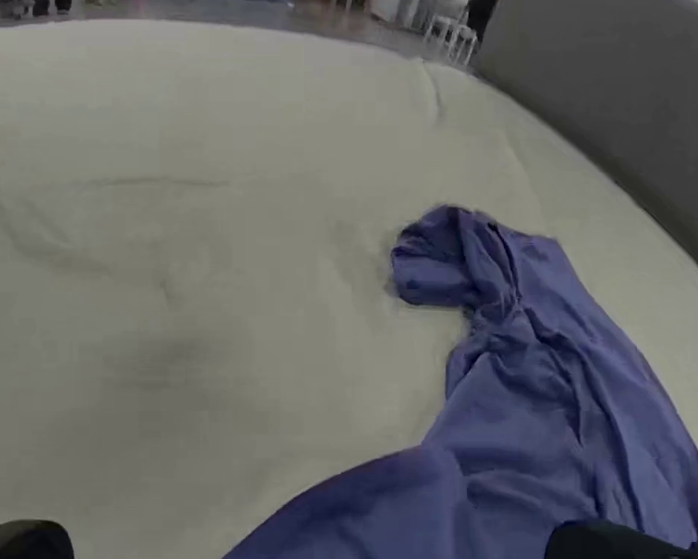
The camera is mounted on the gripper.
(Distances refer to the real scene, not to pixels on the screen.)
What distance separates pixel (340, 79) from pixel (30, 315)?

Around 723 mm.

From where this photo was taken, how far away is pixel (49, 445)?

Around 173 mm.

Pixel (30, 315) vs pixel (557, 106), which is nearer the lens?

Pixel (30, 315).

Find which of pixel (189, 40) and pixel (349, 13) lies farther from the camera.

Pixel (349, 13).

